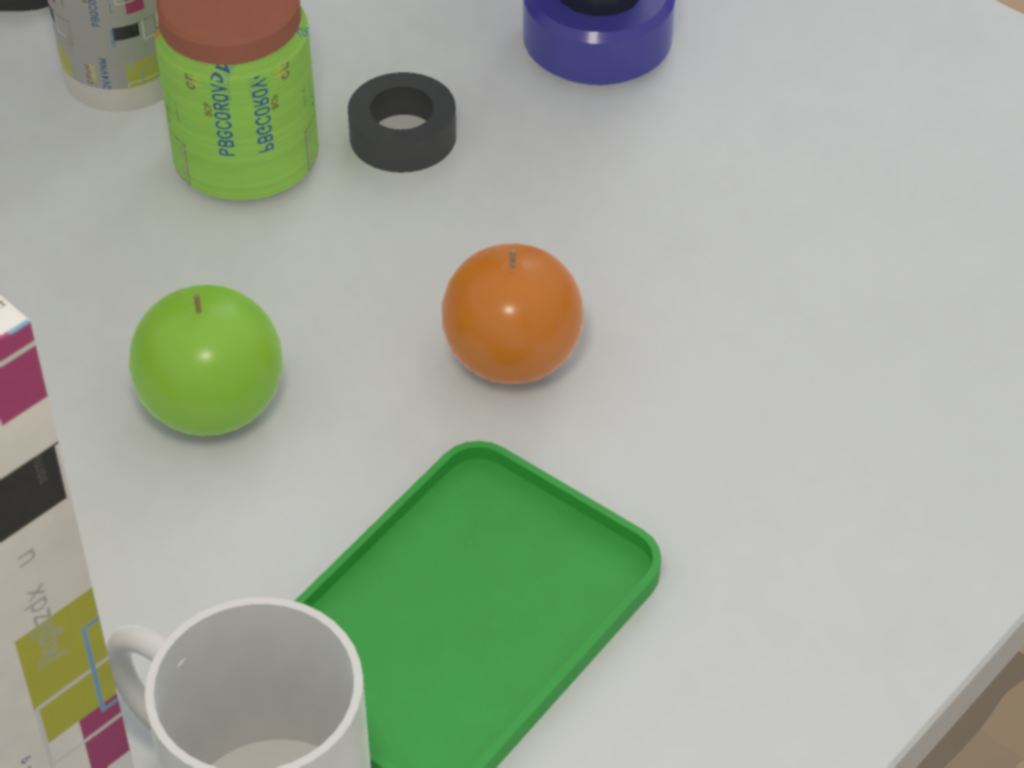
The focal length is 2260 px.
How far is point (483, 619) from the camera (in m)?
0.938
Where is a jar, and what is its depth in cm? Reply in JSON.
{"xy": [238, 94], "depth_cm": 105.0}
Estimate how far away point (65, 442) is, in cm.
100.6
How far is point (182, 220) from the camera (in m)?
1.099
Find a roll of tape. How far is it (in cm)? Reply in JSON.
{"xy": [402, 142], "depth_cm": 110.8}
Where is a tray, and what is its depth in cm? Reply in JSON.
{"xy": [480, 605], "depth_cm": 94.3}
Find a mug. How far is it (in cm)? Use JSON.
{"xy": [247, 688], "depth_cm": 86.9}
